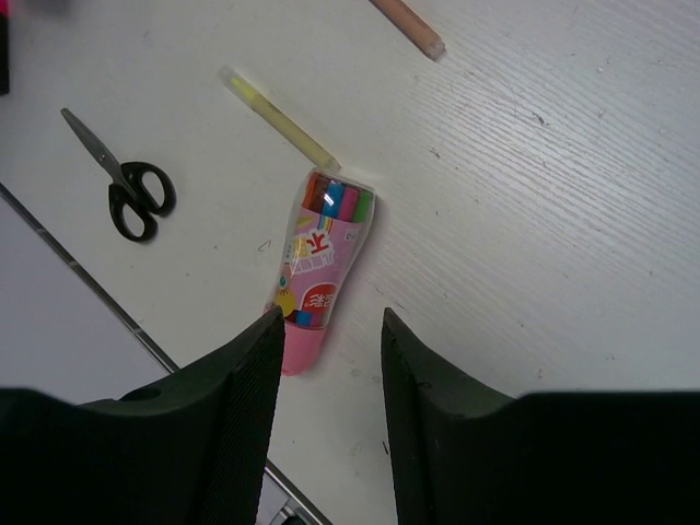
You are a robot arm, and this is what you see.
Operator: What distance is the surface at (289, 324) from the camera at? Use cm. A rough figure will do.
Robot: The camera is 26 cm from the surface at (289, 324).
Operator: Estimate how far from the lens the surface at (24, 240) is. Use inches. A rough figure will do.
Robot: 16 in.
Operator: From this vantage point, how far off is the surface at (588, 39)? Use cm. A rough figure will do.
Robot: It's 23 cm away.
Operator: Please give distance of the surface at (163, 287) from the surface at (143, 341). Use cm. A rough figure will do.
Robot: Approximately 5 cm.
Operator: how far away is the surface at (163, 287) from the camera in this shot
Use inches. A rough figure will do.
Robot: Maybe 14 in.
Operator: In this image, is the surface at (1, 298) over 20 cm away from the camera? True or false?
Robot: true
